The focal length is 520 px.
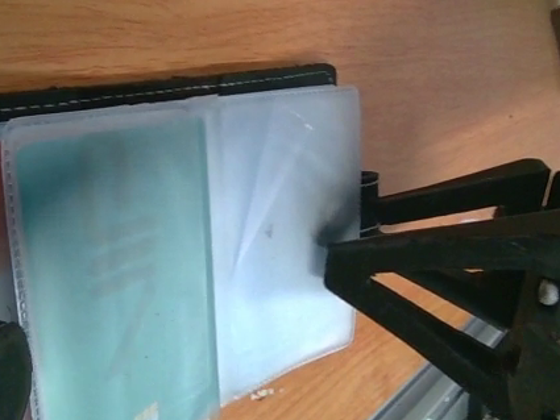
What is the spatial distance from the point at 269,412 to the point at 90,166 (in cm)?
12.8

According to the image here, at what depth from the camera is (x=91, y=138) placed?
0.11m

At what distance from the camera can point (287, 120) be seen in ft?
0.50

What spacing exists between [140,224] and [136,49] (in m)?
0.04

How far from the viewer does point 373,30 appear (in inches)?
7.93

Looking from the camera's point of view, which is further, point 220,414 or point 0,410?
point 220,414

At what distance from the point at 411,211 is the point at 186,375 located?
0.343 ft

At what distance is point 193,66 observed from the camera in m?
0.14

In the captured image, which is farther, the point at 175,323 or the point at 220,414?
the point at 220,414

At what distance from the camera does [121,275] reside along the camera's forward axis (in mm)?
118

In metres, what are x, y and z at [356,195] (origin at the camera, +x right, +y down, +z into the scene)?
(0.026, -0.005, 0.178)

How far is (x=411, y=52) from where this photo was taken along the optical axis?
228 mm

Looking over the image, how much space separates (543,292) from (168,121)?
0.352 feet

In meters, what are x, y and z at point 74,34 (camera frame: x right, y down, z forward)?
(-0.046, -0.039, 0.111)

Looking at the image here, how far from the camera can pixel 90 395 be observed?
0.12m

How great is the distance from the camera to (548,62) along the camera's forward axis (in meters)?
0.39

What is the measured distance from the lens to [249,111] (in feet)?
0.46

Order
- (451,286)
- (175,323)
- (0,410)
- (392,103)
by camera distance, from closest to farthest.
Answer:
(0,410)
(175,323)
(451,286)
(392,103)

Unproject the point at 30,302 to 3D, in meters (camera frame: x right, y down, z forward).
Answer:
(-0.050, 0.018, 0.103)

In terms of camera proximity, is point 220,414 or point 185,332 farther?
point 220,414

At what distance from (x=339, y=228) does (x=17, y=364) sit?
0.358ft

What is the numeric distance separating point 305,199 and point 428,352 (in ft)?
0.19

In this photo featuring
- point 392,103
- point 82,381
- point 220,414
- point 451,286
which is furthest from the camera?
point 392,103
